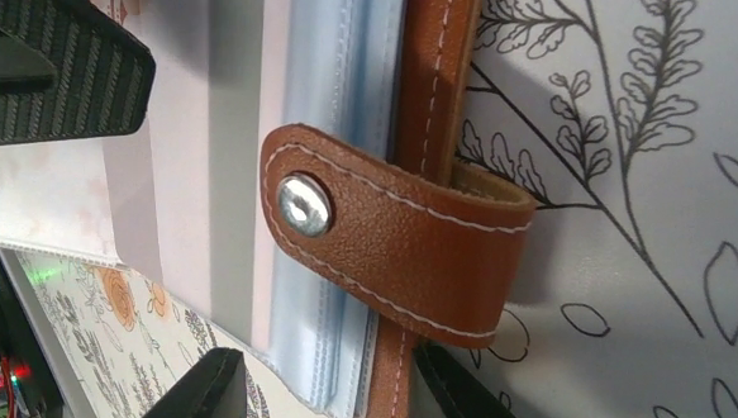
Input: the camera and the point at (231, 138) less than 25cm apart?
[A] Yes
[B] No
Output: A
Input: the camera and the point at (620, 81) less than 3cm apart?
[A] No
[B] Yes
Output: A
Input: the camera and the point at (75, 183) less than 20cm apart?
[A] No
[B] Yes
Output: B
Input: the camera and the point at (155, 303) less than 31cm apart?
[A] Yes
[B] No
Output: A
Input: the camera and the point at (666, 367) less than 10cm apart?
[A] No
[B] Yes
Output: B
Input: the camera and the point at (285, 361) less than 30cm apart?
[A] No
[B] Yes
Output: B
